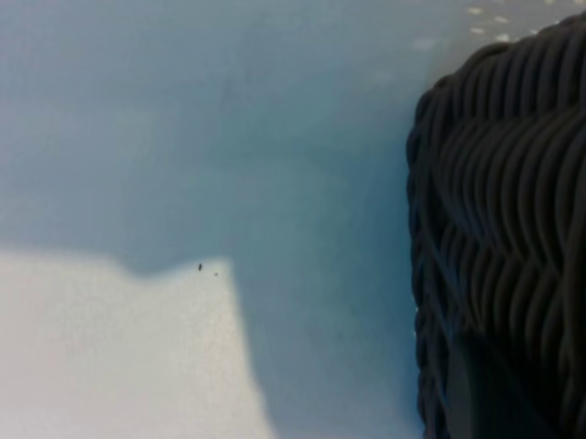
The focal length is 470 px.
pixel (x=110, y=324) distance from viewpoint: 12 centimeters
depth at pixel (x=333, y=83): 12 centimeters
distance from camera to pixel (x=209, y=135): 11 centimeters
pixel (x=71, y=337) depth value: 11 centimeters
